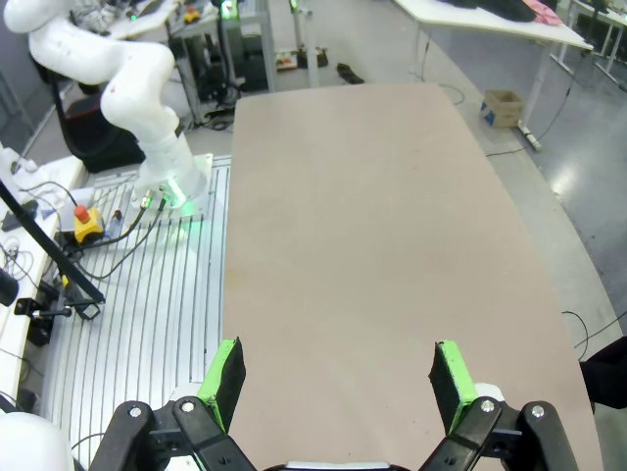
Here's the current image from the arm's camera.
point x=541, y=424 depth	7.4 centimeters
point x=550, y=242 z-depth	168.6 centimeters
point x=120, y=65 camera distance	59.9 centimeters
